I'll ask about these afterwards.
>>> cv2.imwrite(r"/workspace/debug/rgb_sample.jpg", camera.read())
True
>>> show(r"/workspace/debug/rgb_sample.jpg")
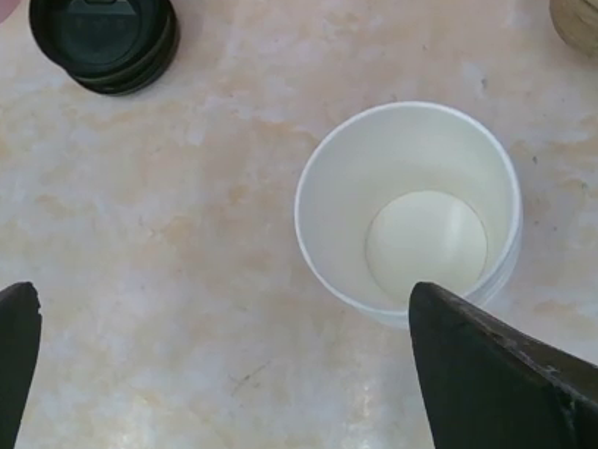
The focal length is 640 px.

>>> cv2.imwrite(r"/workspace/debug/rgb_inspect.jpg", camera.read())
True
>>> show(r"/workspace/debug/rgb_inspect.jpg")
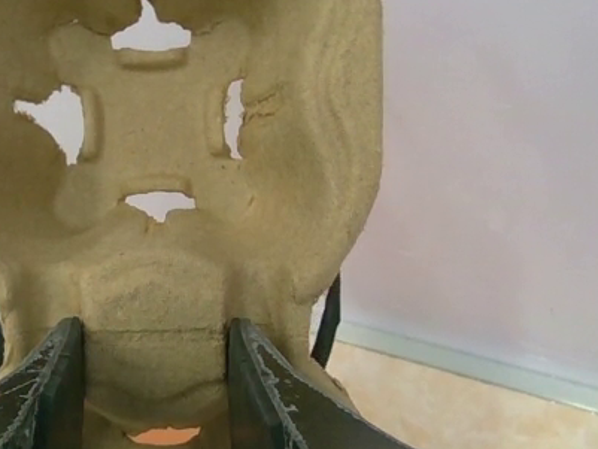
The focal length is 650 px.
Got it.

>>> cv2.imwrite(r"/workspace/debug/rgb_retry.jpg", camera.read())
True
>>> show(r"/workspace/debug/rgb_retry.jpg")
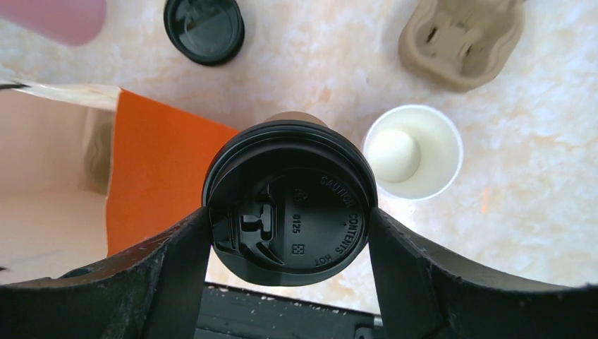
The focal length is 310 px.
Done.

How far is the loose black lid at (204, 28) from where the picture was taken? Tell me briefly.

About 37.6 cm.

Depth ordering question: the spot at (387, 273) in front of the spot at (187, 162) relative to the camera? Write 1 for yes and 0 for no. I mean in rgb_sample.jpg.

1

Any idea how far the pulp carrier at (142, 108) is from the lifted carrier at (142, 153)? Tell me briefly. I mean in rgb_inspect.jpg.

approx 1.3 cm

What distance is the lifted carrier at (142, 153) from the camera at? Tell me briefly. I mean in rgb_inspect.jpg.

It's roughly 17.8 cm from the lens.

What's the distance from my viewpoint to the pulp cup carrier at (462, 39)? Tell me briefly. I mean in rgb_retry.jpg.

About 34.8 cm from the camera.

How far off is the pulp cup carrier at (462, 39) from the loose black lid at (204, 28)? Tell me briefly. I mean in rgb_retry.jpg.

About 30.8 cm.

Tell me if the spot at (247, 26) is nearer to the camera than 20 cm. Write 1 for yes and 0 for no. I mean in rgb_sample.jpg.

0

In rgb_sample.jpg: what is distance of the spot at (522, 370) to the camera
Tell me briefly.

I'd estimate 9.7 cm.

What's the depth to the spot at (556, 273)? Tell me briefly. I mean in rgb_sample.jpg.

It's about 36.1 cm away.

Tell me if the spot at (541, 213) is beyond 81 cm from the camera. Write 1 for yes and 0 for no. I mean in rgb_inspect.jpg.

0

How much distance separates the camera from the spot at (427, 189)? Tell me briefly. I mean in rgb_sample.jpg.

Maybe 34.8 cm.

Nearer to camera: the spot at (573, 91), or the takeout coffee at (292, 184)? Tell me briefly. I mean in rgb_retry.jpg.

The takeout coffee at (292, 184) is nearer.

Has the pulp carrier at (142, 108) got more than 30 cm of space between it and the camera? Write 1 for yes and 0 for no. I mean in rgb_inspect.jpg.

0

